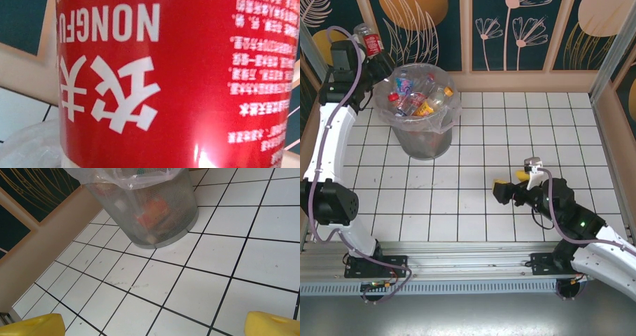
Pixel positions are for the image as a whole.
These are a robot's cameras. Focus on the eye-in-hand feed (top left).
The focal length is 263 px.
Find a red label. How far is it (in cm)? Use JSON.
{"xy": [181, 65], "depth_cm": 5.2}
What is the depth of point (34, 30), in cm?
37.6
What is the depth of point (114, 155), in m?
0.055
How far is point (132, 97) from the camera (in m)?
0.053
